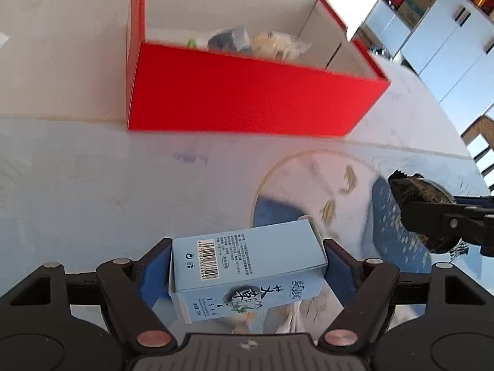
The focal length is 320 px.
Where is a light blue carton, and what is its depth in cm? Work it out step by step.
Location: (235, 271)
Edges: (169, 282), (326, 257)
Size in pixels = √((326 - 169)² + (282 - 257)²) = 159 px
True size ≈ 6.8 cm
Depth = focal length × true size / size in pixels = 320 × 6.8 / 159 = 13.7 cm
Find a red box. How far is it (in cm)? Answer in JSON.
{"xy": [179, 87], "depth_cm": 26.5}
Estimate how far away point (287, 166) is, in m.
0.348
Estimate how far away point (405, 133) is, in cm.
49.9
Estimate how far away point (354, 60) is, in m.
0.382
